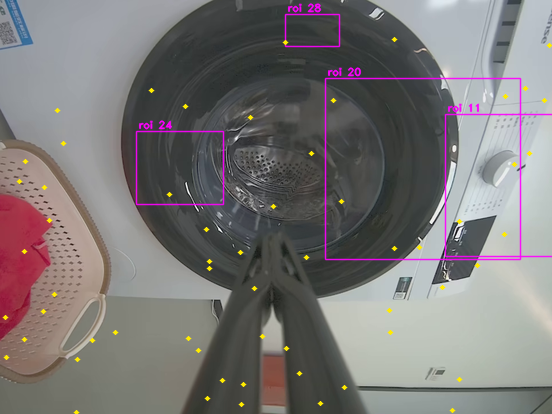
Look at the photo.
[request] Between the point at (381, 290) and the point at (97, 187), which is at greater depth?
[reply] the point at (381, 290)
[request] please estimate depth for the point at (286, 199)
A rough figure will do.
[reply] 520 mm
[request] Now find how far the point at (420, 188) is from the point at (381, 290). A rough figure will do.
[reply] 266 mm
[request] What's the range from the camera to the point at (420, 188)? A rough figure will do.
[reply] 420 mm
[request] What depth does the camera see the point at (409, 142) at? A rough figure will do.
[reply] 388 mm
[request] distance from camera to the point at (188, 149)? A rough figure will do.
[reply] 430 mm
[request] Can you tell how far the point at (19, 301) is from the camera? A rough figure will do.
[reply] 430 mm
